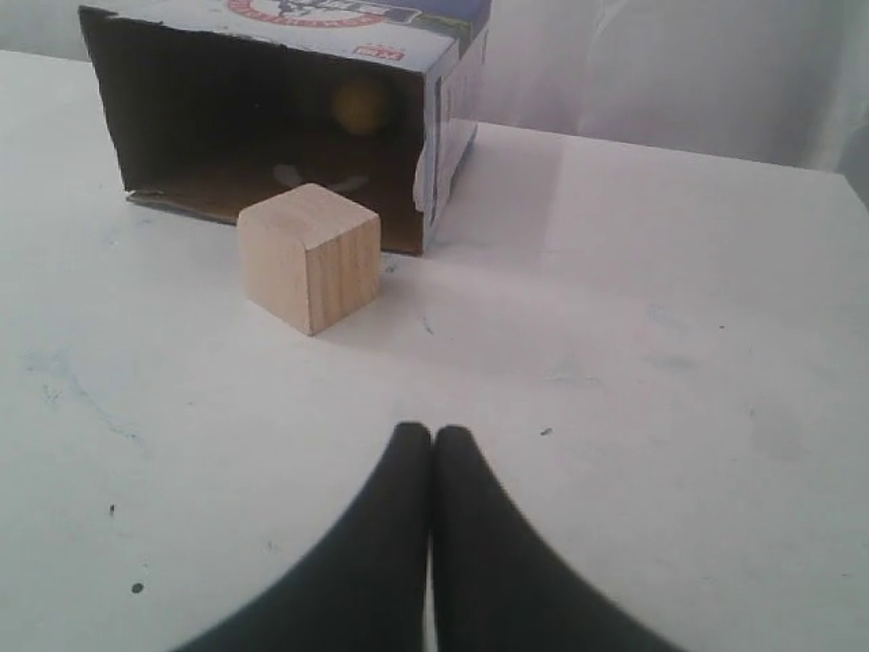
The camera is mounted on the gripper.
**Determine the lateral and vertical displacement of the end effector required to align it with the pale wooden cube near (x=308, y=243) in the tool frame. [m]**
0.065 meters to the left / 0.029 meters down.

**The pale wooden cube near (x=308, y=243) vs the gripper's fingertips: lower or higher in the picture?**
Higher.

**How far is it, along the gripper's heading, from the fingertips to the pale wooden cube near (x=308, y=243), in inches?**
Roughly 10.0 inches.

